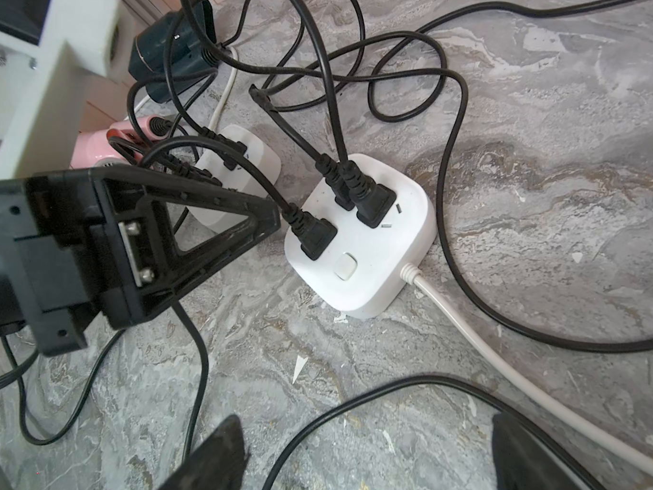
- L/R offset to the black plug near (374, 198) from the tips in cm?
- Right by 0.1cm
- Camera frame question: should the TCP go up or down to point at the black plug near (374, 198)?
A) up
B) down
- A
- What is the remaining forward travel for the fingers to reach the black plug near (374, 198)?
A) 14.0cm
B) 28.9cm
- A
